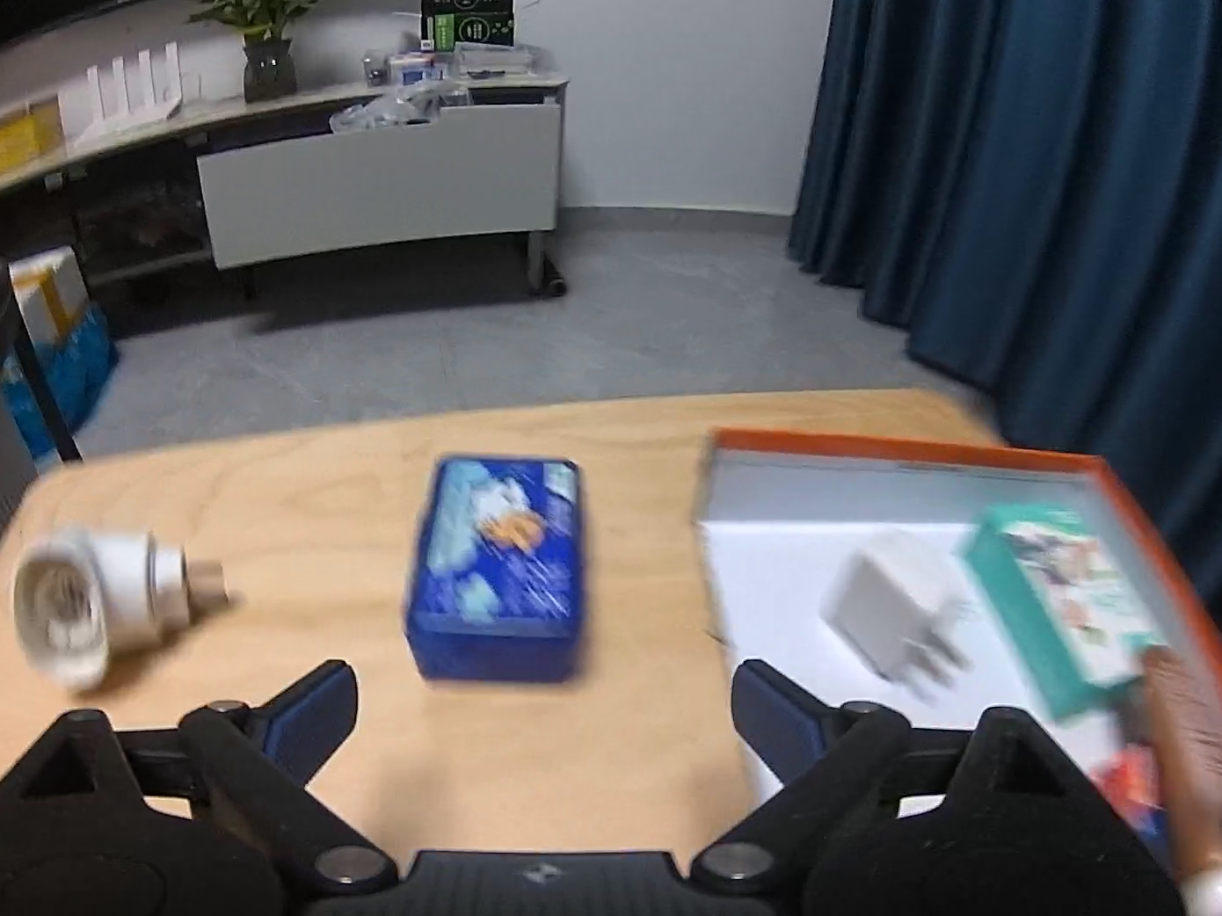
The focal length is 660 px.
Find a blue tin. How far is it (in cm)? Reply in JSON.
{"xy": [501, 570], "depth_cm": 21.8}
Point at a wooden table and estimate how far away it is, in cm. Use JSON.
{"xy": [286, 500], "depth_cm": 28.4}
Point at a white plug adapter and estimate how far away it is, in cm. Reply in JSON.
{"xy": [97, 601], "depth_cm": 18.8}
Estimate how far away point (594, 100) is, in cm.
129.8
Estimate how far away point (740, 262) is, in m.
1.482
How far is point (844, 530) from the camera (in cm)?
27.6
